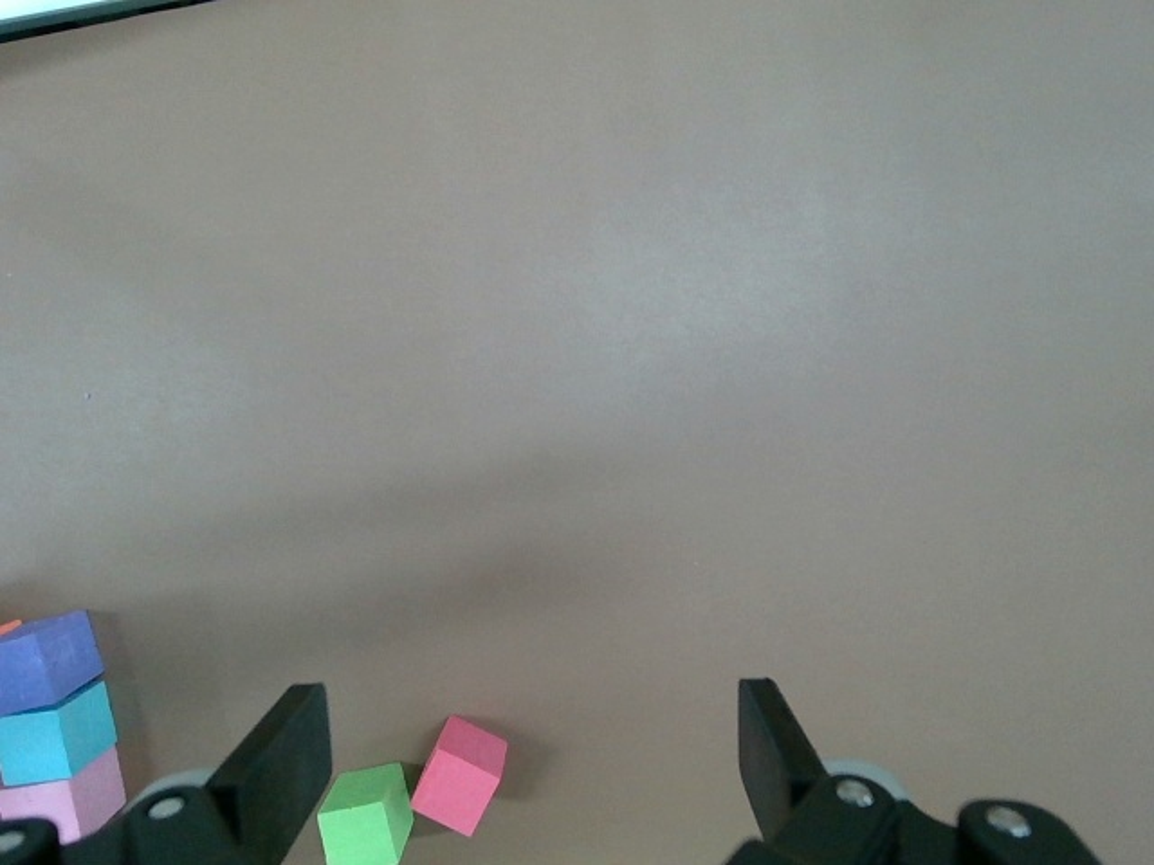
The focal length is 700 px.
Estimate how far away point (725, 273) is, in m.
0.59
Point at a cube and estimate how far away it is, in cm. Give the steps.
Position in the image: (458, 783)
Edge pixels: (429, 760), (494, 792)
Span in the image = √((494 - 429)² + (792 - 760)²) = 72 px
True span ≈ 6.1 cm
Distance from the camera = focal length · true span / span in the image = 700 · 6.1 / 72 = 59.3 cm
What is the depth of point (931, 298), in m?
0.59
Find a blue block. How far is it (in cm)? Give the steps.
Position in the image: (45, 743)
Edge pixels: (44, 708), (71, 777)
Span in the image = √((71 - 44)² + (777 - 708)²) = 74 px
True span ≈ 6.4 cm
Distance from the camera = focal length · true span / span in the image = 700 · 6.4 / 74 = 60.5 cm
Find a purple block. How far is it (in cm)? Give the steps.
Position in the image: (49, 656)
Edge pixels: (35, 622), (54, 703)
Span in the image = √((54 - 35)² + (703 - 622)²) = 83 px
True span ≈ 7.1 cm
Distance from the camera = focal length · true span / span in the image = 700 · 7.1 / 83 = 59.9 cm
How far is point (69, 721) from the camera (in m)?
0.59
